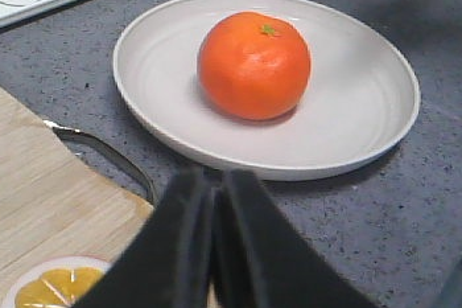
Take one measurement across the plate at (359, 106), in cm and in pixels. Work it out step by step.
Physical size ≈ 19.3 cm
Opposite edges: (113, 52), (415, 117)
Apparent size = √((415 - 113)² + (117 - 52)²) = 309 px
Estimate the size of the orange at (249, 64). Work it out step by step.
Physical size ≈ 6.9 cm
Opposite edges: (200, 50), (306, 82)
Apparent size = √((306 - 200)² + (82 - 50)²) = 111 px
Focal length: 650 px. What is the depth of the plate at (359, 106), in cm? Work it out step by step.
Distance = focal length × physical size / apparent size = 650 × 19.3 / 309 = 40.6 cm
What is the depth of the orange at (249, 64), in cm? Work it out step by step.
Distance = focal length × physical size / apparent size = 650 × 6.9 / 111 = 40.4 cm
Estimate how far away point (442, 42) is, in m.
0.523
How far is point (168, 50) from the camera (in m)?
0.463
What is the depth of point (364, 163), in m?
0.362
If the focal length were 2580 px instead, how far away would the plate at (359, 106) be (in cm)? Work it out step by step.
Distance = focal length × physical size / apparent size = 2580 × 19.3 / 309 = 161.1 cm
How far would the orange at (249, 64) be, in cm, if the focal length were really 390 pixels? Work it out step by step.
Distance = focal length × physical size / apparent size = 390 × 6.9 / 111 = 24.2 cm
